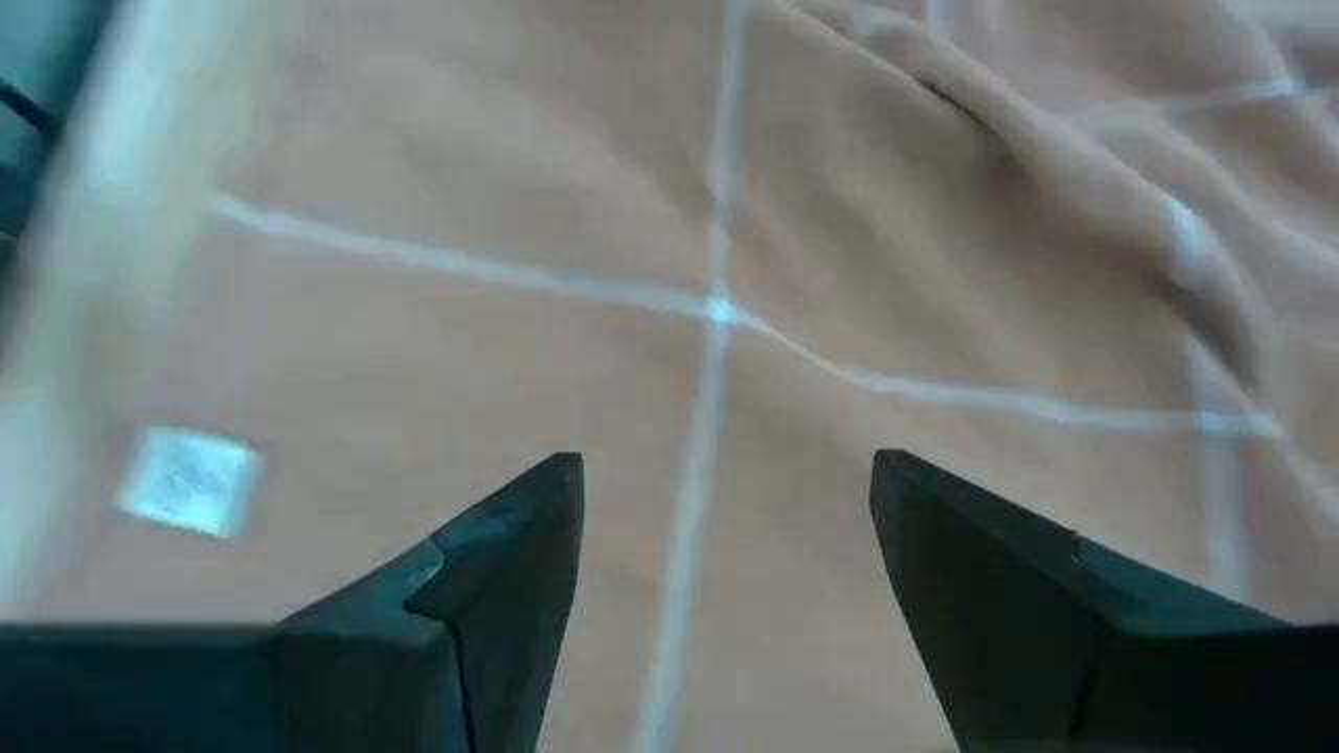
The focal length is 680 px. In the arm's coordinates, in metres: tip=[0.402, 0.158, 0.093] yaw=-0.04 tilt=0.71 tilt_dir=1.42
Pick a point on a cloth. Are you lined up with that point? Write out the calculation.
Cloth: pixel (714, 241)
Going straight down, the gripper lands at: (676, 553)
Gap right in the picture ≈ 0.013 m
Gap up in the picture ≈ 0.106 m
Picture right, in the arm's axes = (cos(yaw), sin(yaw)) = (cos(-0.04), sin(-0.04)) = (0.999, -0.040)
Picture up, in the arm's axes = (-sin(yaw), cos(yaw)) = (0.040, 0.999)
Move = gap right × picture right + gap up × picture up = 0.013 × (0.999, -0.040) + 0.106 × (0.040, 0.999) = (0.017, 0.105) m
Target = tip + move = (0.402, 0.158) + (0.017, 0.105) = (0.419, 0.263) m
Distance to move = √(0.017² + 0.105²) = 0.106 m
Lined up (within 0.02 m)? 0.106 ≥ 0.02, so no
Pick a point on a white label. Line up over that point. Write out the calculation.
White label: pixel (197, 469)
Going straight down, the gripper lands at: (676, 553)
Gap right in the picture ≈ -0.139 m
Gap up in the picture ≈ 0.020 m
Picture right, in the arm's axes = (cos(yaw), sin(yaw)) = (cos(-0.04), sin(-0.04)) = (0.999, -0.040)
Picture up, in the arm's axes = (-sin(yaw), cos(yaw)) = (0.040, 0.999)
Move = gap right × picture right + gap up × picture up = -0.139 × (0.999, -0.040) + 0.020 × (0.040, 0.999) = (-0.138, 0.026) m
Target = tip + move = (0.402, 0.158) + (-0.138, 0.026) = (0.264, 0.184) m
Distance to move = √((-0.138)² + 0.026²) = 0.140 m
Lined up before the move (within 0.02 m)? 0.140 ≥ 0.02, so no
